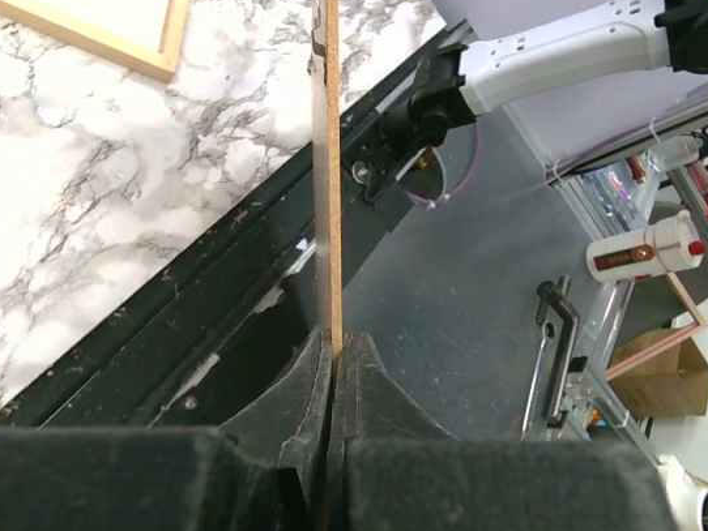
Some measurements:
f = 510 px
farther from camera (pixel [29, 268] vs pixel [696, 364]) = pixel [696, 364]
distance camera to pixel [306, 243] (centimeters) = 57.4
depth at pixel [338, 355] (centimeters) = 11.8
